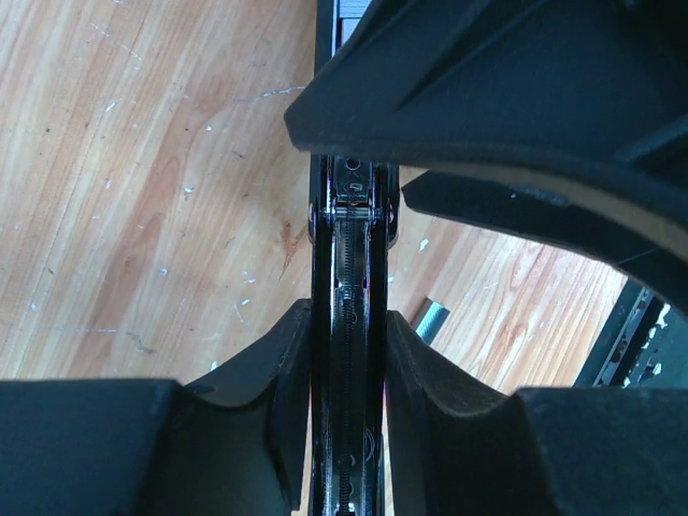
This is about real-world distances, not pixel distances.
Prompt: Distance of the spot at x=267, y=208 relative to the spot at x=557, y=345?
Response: 0.194 meters

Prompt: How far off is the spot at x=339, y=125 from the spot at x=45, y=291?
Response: 0.164 meters

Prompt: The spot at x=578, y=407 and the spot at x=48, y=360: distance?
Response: 0.224 meters

